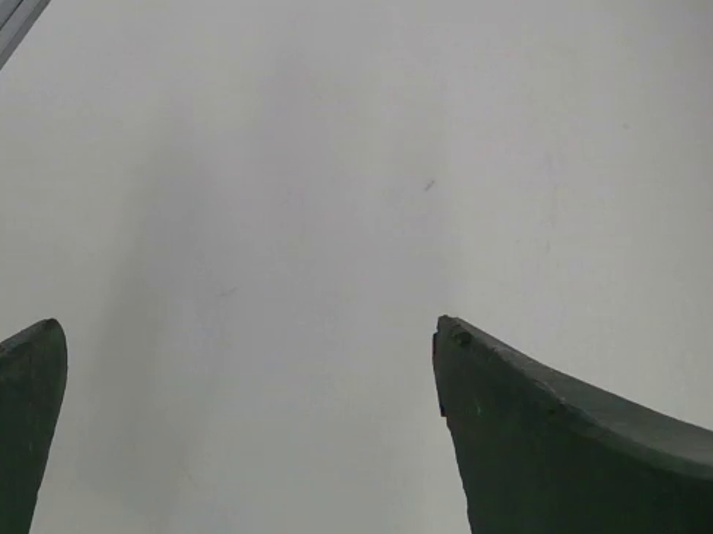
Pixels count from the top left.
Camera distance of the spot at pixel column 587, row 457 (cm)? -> 9.0 cm
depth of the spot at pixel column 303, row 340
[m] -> 0.261 m
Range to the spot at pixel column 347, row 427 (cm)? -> 24.4 cm
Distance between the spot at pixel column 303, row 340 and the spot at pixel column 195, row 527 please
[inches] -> 3.3 in
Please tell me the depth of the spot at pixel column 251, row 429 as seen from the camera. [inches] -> 9.3 in
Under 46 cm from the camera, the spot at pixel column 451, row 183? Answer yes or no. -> yes
